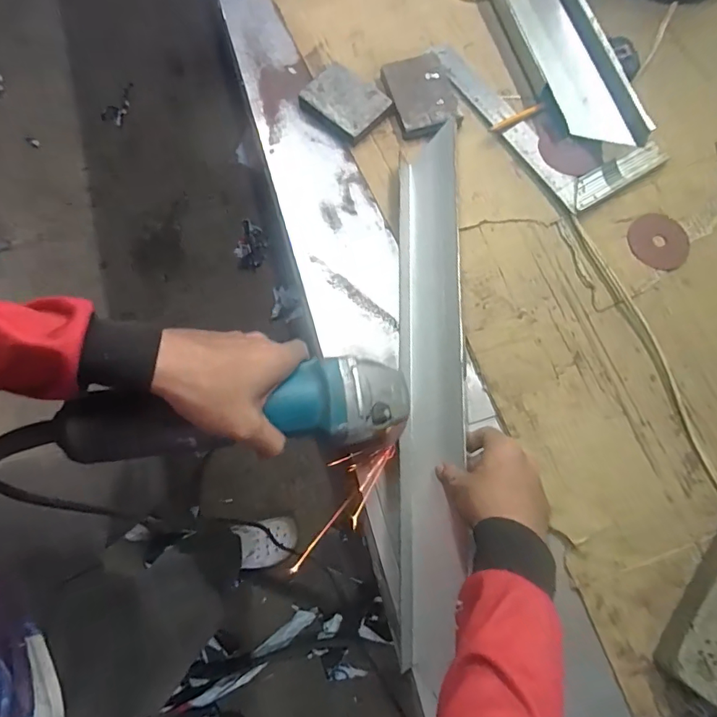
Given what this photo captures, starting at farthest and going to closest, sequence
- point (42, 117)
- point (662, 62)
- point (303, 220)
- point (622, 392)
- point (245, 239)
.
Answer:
1. point (42, 117)
2. point (245, 239)
3. point (662, 62)
4. point (303, 220)
5. point (622, 392)

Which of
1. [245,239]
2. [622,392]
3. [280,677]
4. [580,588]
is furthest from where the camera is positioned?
[245,239]

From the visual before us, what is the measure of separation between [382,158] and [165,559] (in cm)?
85.6

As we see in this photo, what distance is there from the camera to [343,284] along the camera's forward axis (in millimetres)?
528

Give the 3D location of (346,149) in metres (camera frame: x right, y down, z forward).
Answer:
(-0.015, -0.259, 0.573)

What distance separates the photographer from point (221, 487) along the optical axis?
1.202 meters

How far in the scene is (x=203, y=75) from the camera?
1499 millimetres

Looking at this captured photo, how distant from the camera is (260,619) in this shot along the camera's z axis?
3.750ft

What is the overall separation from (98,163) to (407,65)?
1.323 metres

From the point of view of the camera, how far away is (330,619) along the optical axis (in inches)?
44.36

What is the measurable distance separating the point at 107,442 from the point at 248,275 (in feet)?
3.754

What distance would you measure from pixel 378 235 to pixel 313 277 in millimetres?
93

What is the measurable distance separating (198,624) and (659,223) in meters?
0.820

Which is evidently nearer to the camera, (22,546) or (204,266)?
(22,546)

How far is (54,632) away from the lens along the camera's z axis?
1.480ft

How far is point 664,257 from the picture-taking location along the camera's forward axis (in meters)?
0.536

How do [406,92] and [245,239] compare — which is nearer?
[406,92]

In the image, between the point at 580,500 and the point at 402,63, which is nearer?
the point at 580,500

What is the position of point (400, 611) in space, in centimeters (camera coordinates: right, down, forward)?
(3.8, 23.1, 42.0)

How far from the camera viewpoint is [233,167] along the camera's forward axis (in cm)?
147.1

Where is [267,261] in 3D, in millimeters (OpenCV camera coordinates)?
(-279, -296, 1413)

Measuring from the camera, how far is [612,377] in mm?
495

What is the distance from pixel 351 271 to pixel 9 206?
141.8 cm
